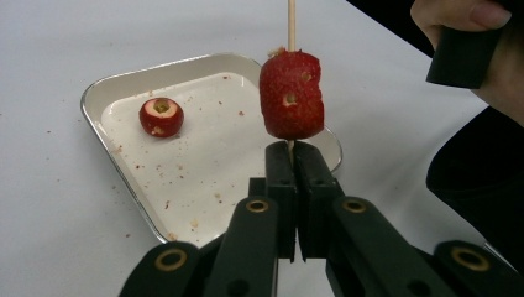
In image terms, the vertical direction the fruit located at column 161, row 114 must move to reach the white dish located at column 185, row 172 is down.
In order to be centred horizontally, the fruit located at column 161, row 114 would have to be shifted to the right.
